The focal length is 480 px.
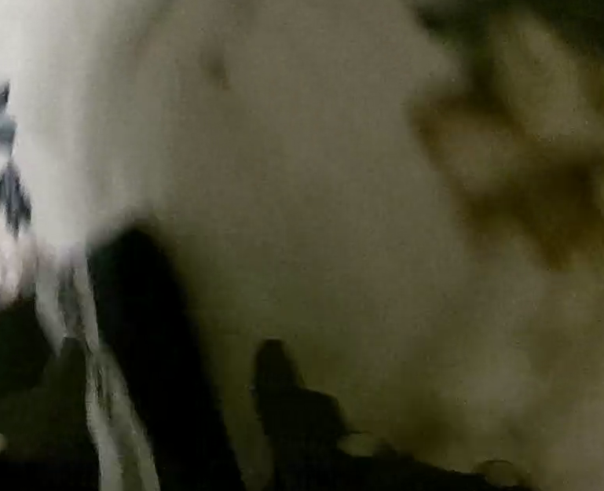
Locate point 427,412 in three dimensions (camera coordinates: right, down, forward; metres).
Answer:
(0.034, 0.042, 0.116)

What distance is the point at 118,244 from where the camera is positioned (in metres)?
0.146

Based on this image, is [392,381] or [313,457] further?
[392,381]

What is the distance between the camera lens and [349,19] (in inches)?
4.02

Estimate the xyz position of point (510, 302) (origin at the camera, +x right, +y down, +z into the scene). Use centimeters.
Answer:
(4.9, 1.3, 10.3)

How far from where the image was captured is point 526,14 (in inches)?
3.54

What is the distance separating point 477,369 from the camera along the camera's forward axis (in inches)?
4.28

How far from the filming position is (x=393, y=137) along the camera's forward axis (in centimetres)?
10.5

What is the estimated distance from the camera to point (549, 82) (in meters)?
0.091

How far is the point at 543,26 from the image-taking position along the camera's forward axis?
0.089m

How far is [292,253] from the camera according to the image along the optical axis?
0.122m

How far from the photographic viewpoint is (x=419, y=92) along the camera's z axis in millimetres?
101

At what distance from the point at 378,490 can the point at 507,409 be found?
2.09 inches

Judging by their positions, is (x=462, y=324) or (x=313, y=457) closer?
(x=313, y=457)

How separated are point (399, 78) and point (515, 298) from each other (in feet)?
0.181

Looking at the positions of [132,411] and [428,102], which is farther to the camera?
[132,411]

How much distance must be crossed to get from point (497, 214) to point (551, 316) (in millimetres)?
27

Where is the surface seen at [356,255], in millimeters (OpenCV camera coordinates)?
(13, 2, 115)

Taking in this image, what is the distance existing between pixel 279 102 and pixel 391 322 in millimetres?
59
